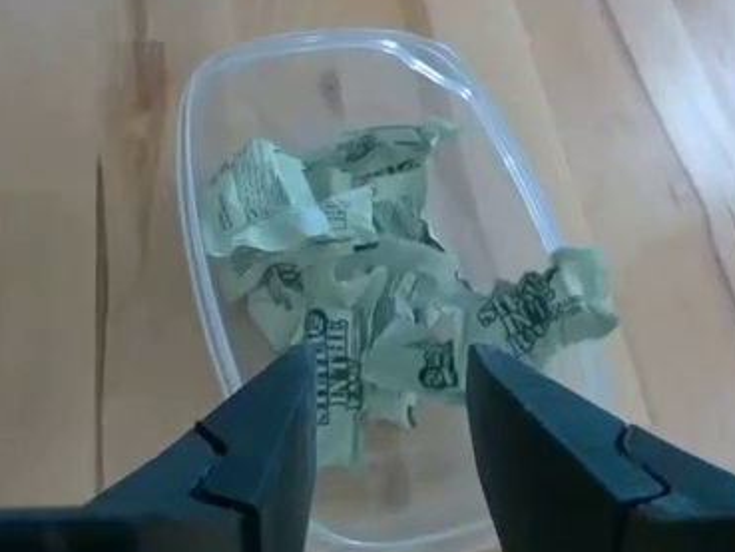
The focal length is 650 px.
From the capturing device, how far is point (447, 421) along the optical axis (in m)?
0.200

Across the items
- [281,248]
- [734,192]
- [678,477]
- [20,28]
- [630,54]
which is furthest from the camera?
[630,54]

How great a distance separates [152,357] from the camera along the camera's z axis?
186 millimetres

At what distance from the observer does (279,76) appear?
24.0 cm

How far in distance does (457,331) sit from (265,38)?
139 millimetres

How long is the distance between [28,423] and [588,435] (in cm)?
15.2

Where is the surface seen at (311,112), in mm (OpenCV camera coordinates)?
(-21, -60, 236)

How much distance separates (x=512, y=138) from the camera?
0.255m

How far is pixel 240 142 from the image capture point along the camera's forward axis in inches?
8.80

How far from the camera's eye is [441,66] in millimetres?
262

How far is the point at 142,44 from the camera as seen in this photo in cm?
23.1

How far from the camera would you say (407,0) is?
0.273 meters

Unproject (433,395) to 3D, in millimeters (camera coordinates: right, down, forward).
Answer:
(18, 33, 179)

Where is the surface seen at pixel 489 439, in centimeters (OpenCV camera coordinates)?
(1.8, 2.4, 9.7)

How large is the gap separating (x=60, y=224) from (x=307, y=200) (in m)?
0.081

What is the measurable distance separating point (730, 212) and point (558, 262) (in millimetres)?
141

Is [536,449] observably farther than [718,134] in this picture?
No

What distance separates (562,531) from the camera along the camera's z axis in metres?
0.075

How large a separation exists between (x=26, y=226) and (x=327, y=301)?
97 millimetres

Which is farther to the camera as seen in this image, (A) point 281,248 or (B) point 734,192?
(B) point 734,192

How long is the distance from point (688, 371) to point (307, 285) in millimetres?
144

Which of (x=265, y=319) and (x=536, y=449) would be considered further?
(x=265, y=319)

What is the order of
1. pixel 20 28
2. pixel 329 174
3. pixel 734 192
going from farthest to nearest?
1. pixel 734 192
2. pixel 20 28
3. pixel 329 174
